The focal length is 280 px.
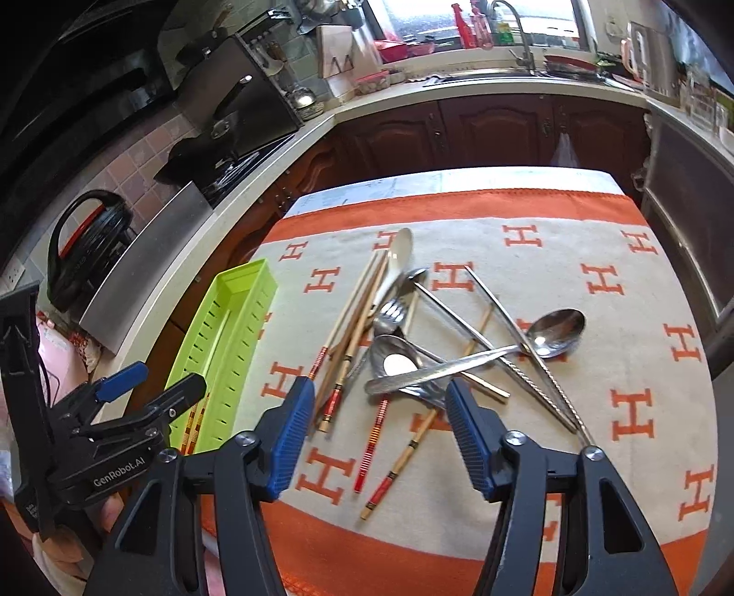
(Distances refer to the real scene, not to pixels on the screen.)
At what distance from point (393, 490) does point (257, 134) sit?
1.066 metres

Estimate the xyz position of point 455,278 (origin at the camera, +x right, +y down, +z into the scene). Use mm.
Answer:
(83, -40, 301)

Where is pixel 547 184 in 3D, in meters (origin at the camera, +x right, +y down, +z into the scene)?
(0.268, -0.208, 0.357)

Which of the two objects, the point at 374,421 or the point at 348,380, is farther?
the point at 348,380

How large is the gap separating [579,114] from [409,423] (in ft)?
3.138

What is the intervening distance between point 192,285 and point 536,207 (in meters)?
0.567

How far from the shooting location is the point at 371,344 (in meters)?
0.258

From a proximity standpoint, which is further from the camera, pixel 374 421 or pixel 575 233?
pixel 575 233

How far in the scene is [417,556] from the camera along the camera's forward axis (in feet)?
0.499

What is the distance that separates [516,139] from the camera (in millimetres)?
685

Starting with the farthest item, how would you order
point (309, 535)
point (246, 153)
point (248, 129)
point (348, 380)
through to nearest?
point (246, 153), point (248, 129), point (348, 380), point (309, 535)

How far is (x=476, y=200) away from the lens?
1.229 feet

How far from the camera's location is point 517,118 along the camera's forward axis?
0.630m

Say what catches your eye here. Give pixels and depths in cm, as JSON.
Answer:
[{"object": "white ceramic spoon", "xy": [399, 257], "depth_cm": 34.0}, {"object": "fork", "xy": [392, 314], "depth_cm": 28.2}, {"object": "large steel spoon", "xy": [558, 333], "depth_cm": 20.9}, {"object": "patterned metal handle", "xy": [441, 372], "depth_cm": 22.7}]

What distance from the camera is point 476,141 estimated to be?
738 mm

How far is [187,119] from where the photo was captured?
2.408 ft

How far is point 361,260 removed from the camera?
0.374 meters
